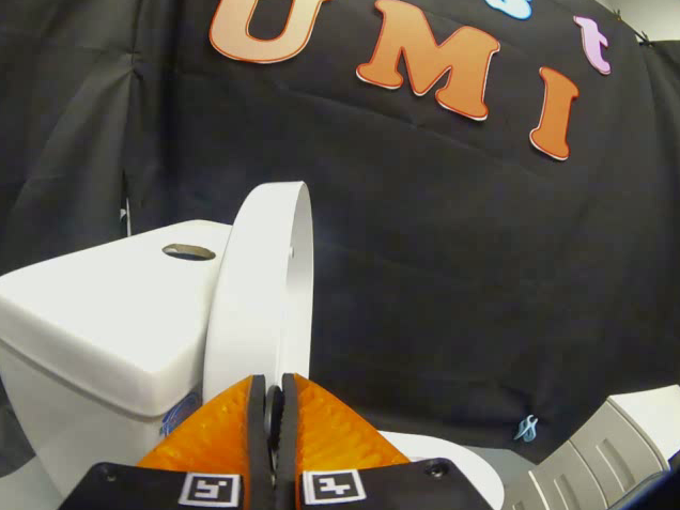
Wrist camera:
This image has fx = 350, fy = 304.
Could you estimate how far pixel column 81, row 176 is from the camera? It's about 79.6cm away.
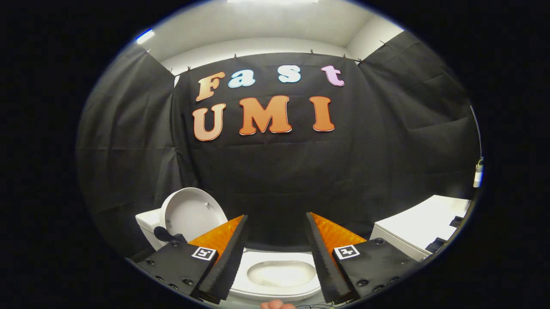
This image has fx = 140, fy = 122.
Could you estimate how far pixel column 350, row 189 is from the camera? It's about 102.6cm away.
